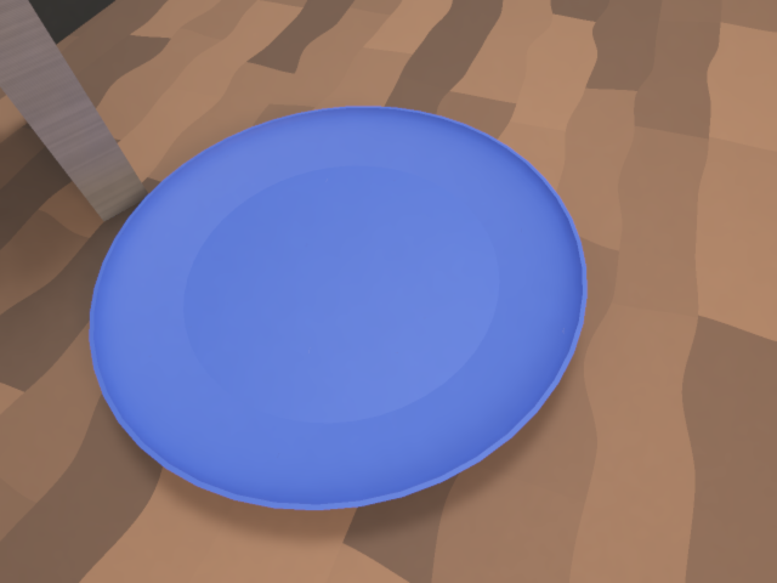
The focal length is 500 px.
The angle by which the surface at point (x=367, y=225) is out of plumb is 90°.
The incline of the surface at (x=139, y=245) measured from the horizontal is 26°.
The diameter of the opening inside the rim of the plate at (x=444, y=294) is 233 mm.
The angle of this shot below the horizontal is 55°.
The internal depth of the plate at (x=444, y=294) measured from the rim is 15 mm.
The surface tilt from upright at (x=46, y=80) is 0°.
